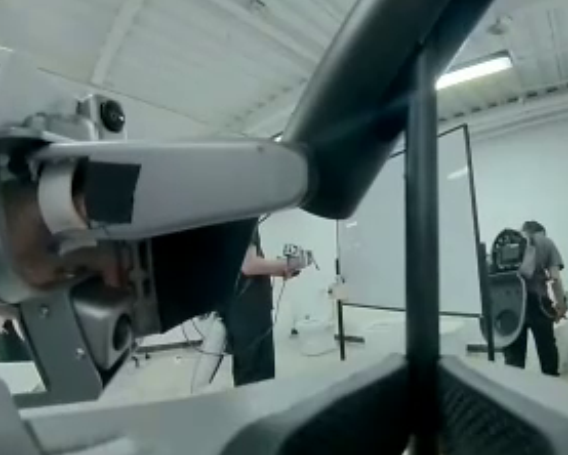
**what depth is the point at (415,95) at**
9.7 centimetres.

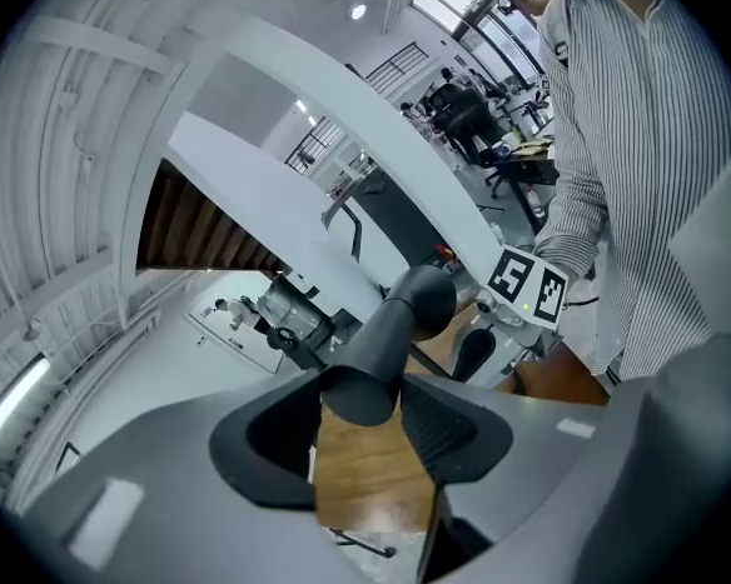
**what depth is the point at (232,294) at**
375.6 centimetres.

